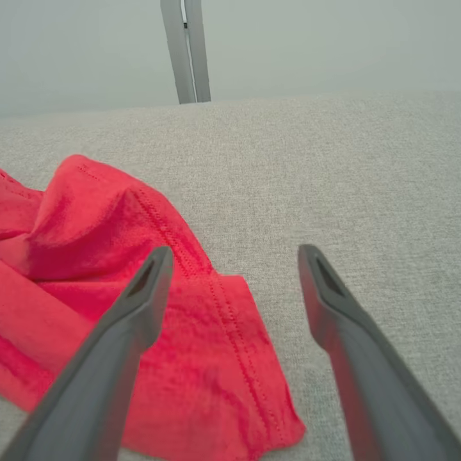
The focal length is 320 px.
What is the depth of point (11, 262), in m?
0.165
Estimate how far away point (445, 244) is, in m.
0.202
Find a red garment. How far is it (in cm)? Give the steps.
Location: (15, 285)
Opposite edges: (24, 408), (113, 168)
Size in the image = √((113 - 24)² + (408 - 168)²) = 256 px
Real size ≈ 13.4 cm
Distance from the camera = focal length · real size / size in the image = 320 · 13.4 / 256 = 16.8 cm
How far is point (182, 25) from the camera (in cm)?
57.9
